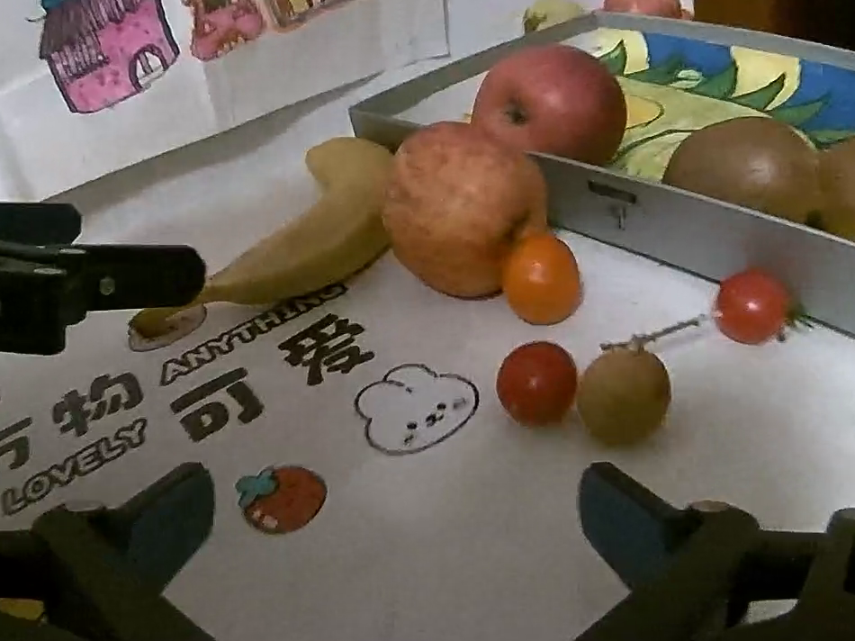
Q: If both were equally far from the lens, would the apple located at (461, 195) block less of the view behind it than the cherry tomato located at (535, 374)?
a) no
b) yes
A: a)
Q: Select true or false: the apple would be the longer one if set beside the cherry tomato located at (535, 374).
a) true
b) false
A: a)
